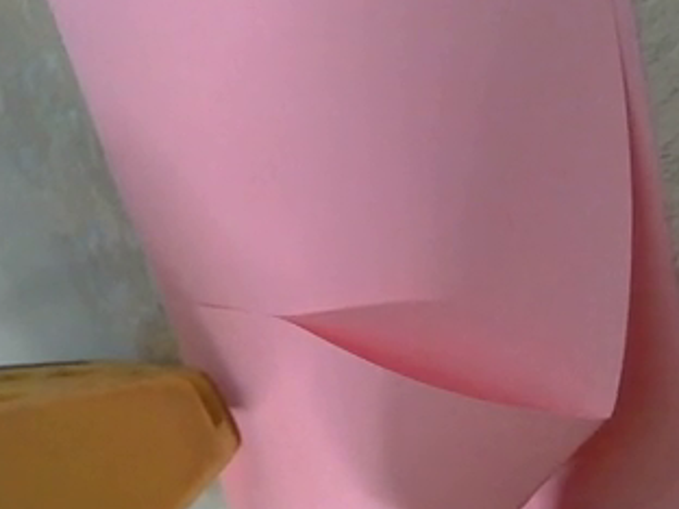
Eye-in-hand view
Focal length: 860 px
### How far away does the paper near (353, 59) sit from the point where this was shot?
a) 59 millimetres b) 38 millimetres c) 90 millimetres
c

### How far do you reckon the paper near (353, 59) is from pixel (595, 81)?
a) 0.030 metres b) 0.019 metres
a

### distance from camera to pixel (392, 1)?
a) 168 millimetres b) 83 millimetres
b

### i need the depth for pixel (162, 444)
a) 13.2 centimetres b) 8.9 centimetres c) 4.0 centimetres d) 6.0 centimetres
a

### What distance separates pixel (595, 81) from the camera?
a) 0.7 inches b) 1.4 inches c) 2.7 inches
c

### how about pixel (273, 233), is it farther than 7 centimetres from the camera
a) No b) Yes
b

